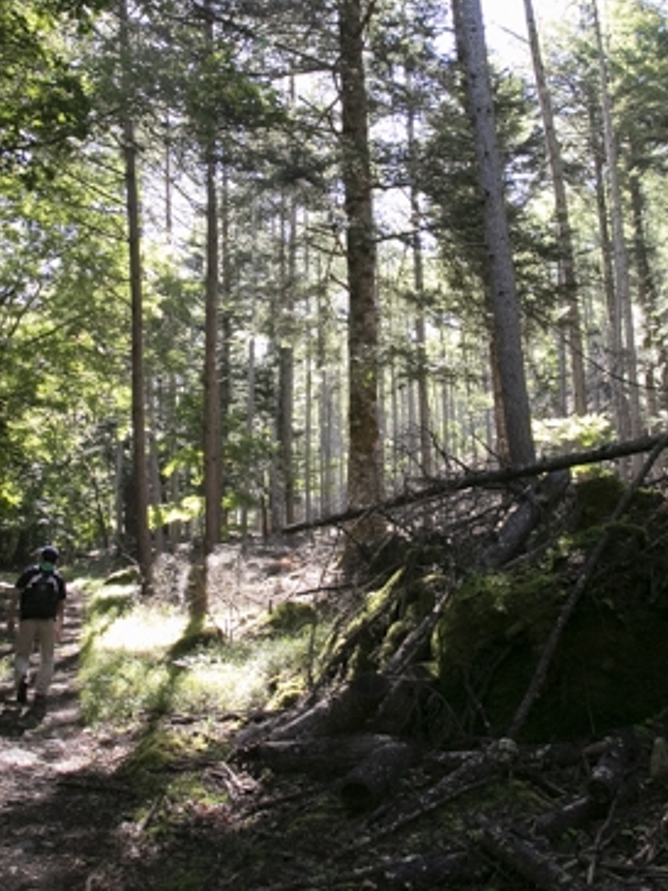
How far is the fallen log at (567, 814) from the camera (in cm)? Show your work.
Endpoints: (532, 835), (604, 804)
Actual size ~ 40.7 cm
Size in the image = sqrt((604 - 532)**2 + (835 - 804)**2) = 78 px
Focal length ~ 840 px
Distance from the camera = focal length * actual size / size in the image = 840 * 40.7 / 78 = 438.3 cm
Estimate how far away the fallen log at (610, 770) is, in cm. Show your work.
Endpoints: (628, 739), (597, 801)
Actual size ~ 37.4 cm
Size in the image = sqrt((628 - 597)**2 + (801 - 739)**2) = 69 px
Distance from the camera = focal length * actual size / size in the image = 840 * 37.4 / 69 = 455.3 cm
